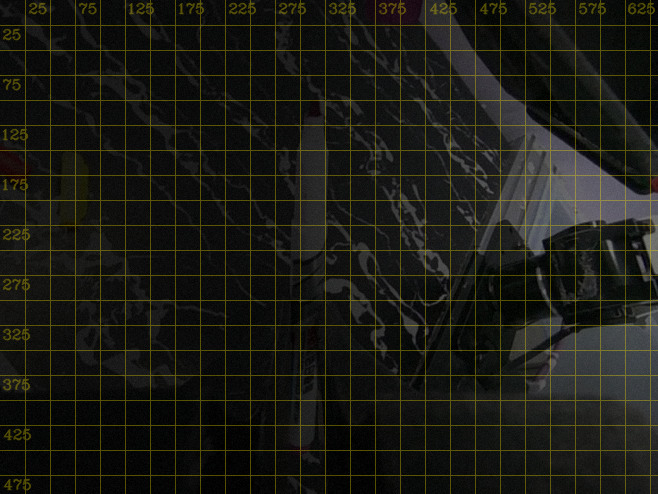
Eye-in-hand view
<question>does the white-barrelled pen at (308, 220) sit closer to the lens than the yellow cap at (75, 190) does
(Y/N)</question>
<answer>Y</answer>
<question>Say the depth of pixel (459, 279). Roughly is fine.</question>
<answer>Roughly 47 cm.</answer>
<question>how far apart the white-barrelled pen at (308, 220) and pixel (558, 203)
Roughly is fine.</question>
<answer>Just about 63 cm.</answer>
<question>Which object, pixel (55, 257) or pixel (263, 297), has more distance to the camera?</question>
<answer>Pixel (263, 297), I'd say.</answer>
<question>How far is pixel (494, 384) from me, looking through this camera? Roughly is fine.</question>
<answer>Approximately 45 cm.</answer>
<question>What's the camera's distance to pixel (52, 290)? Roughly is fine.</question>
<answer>Approximately 24 cm.</answer>
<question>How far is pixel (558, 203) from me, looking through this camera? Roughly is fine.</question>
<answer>Around 66 cm.</answer>
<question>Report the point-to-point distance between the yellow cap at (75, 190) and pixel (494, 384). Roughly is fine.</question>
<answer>Looks like 39 cm.</answer>
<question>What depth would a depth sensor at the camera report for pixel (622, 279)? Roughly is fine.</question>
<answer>Depth: 37 cm.</answer>
